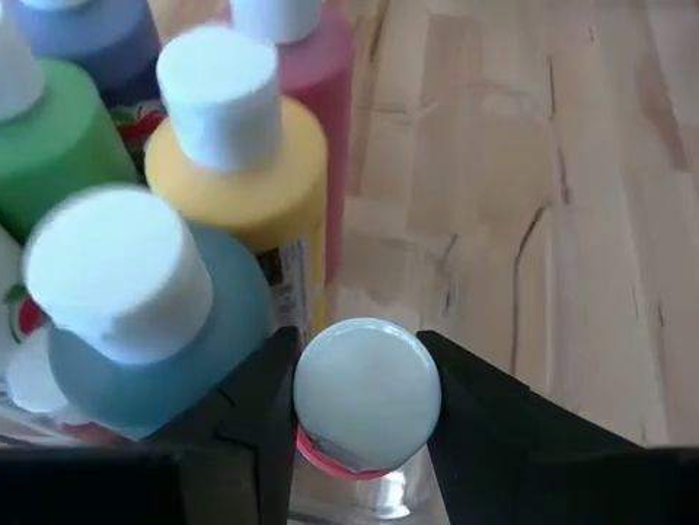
what is distance of pixel <277, 245> to the camera
(Unit: centimetres) 12.8
In this picture, how far from the camera is pixel <98, 75> in centimetres? 15.0
Which one's further back, pixel <468, 110> or pixel <211, 365>? pixel <468, 110>
Answer this for the image: pixel <117, 219> closer to the camera than pixel <488, 264>? Reply YES or NO. YES
What depth would a depth sensor at the camera report for pixel <21, 59> in centimetres? 11.5
